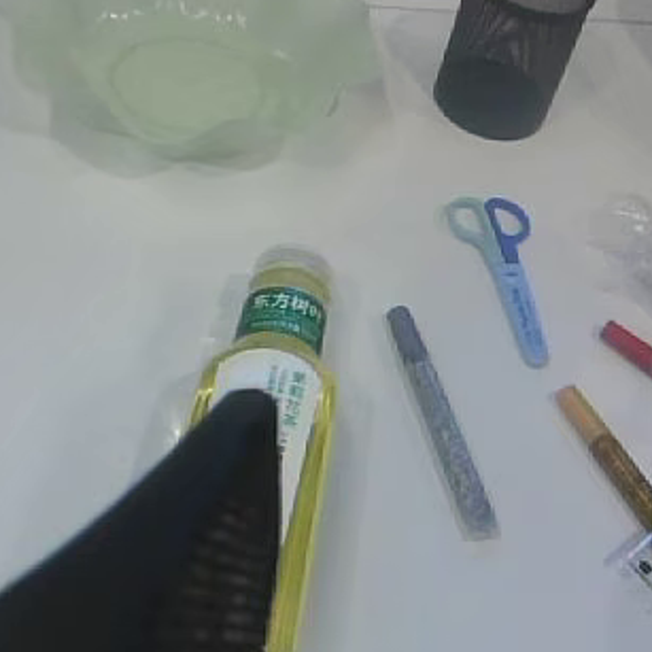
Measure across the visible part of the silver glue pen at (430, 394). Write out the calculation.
Physical size ≈ 12.7 cm
Edge pixels: (398, 306), (483, 537)
Size in the image = √((483 - 398)² + (537 - 306)²) = 246 px
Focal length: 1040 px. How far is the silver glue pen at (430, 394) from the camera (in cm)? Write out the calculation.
Depth = focal length · physical size / size in the image = 1040 · 12.7 / 246 = 53.7 cm
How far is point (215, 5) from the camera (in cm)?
68.7
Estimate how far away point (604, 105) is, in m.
0.747
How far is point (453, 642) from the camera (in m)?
0.442
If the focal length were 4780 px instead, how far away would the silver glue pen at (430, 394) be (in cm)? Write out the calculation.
Depth = focal length · physical size / size in the image = 4780 · 12.7 / 246 = 246.8 cm
